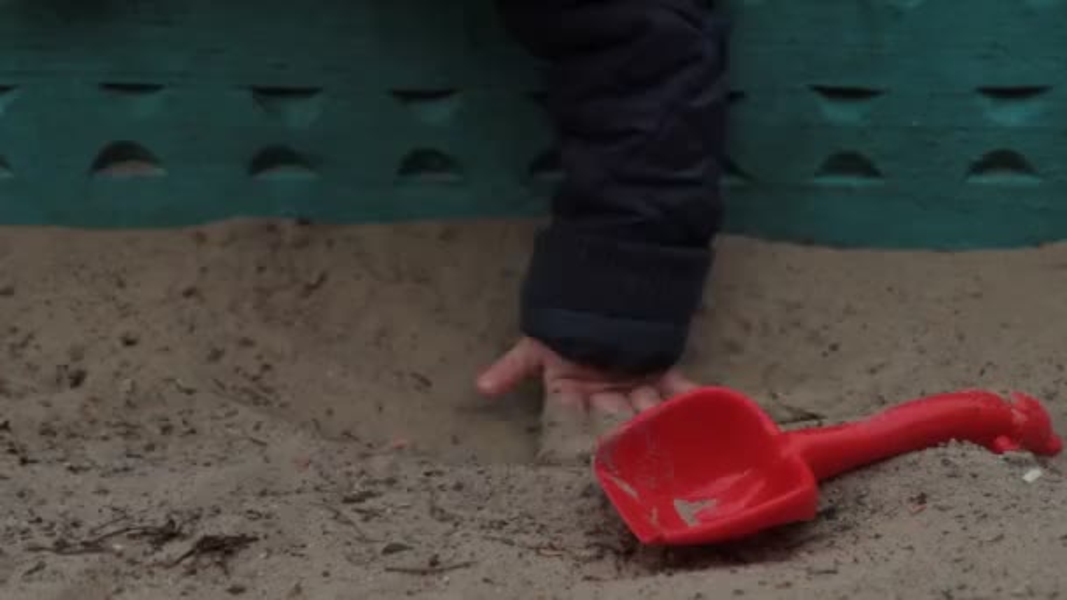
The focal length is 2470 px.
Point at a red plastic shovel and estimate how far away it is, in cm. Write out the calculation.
Pixel: (776, 469)
Endpoints: (601, 483), (1046, 416)
Apparent size = sqrt((1046 - 601)^2 + (483 - 416)^2) = 450 px
True size: about 19.4 cm
Depth = focal length * true size / apparent size = 2470 * 19.4 / 450 = 106.5 cm
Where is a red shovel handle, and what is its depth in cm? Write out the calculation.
Pixel: (927, 430)
Endpoints: (790, 448), (1046, 416)
Apparent size = sqrt((1046 - 790)^2 + (448 - 416)^2) = 258 px
True size: about 11.1 cm
Depth = focal length * true size / apparent size = 2470 * 11.1 / 258 = 106.3 cm
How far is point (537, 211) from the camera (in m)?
1.325
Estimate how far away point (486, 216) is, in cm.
132.7
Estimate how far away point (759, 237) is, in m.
1.331
